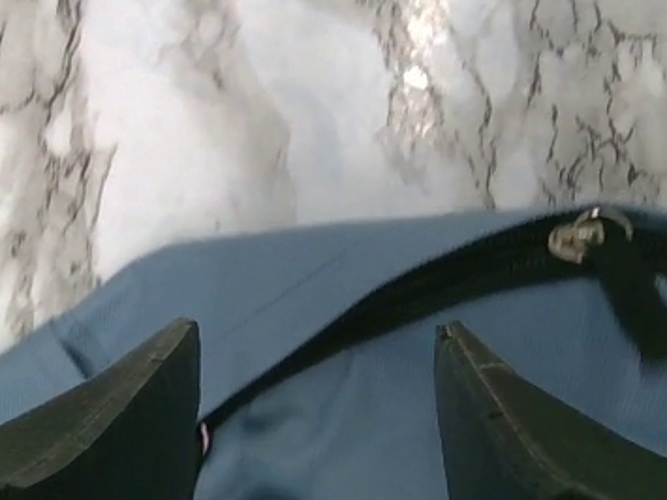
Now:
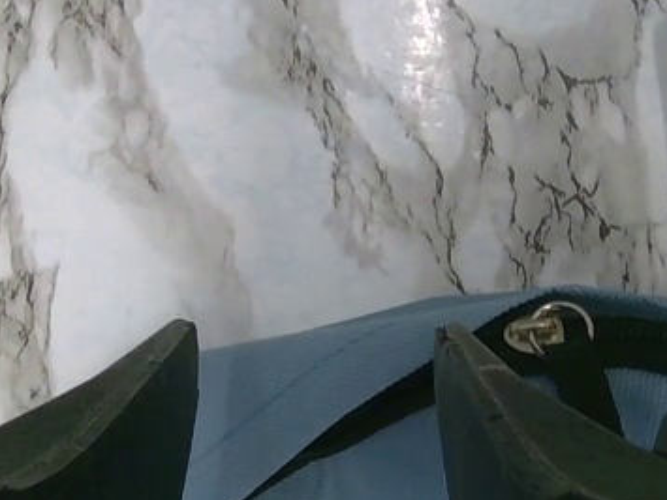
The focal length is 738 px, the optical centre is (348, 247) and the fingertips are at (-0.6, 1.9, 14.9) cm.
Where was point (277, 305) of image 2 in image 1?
[321, 208]
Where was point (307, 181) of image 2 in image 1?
[365, 97]
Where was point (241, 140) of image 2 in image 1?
[307, 51]
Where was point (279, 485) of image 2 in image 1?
[304, 372]
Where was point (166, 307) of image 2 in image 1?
[214, 199]
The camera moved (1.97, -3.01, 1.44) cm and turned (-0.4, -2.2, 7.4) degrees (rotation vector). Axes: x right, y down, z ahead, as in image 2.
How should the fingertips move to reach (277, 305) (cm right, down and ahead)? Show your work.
In image 1: (321, 208)
Lens distortion: small
Without the rotation = (321, 208) rotated by (0.4, 2.2, -7.4) degrees = (344, 205)
Parallax in y = 205 - 305 = -100 px
Pixels from centre = 205 - 247 = -42 px
Depth = (focal length · move down - pixels from centre · move ahead) / parallax = (738 · (-3.01) - (-42) · 1.44) / (-100) = (-2221.38 - (-60.48)) / (-100) = -2160.9 / (-100) = 21.6 cm
Right of the camera = (x - centre x) · depth / focal length = (277 - 348) · 21.6 / 738 = -2.1 cm
Down from the camera = (y - centre y) · depth / focal length = (305 - 247) · 21.6 / 738 = 1.7 cm
From the fingertips = (right, down, depth) - fingertips = (-2.1, 1.7, 21.6) - (-0.6, 1.9, 14.9) = (-1.5, -0.2, 6.7) cm
If I closed now, would that point be between the fingertips? no
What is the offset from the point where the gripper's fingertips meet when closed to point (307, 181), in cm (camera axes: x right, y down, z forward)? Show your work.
In image 1: (365, 97)
Lens distortion: small
Without the rotation = (365, 97) rotated by (0.4, 2.2, -7.4) degrees = (373, 89)
Parallax in y = 89 - 181 = -92 px
Pixels from centre = 89 - 247 = -158 px
Depth = (focal length · move down - pixels from centre · move ahead) / parallax = (738 · (-3.01) - (-158) · 1.44) / (-92) = (-2221.38 - (-227.52)) / (-92) = -1993.86 / (-92) = 21.7 cm
Right of the camera = (x - centre x) · depth / focal length = (307 - 348) · 21.7 / 738 = -1.2 cm
Down from the camera = (y - centre y) · depth / focal length = (181 - 247) · 21.7 / 738 = -1.9 cm
From the fingertips = (right, down, depth) - fingertips = (-1.2, -1.9, 21.7) - (-0.6, 1.9, 14.9) = (-0.6, -3.8, 6.8) cm
If I closed now, would that point be between the fingertips? no
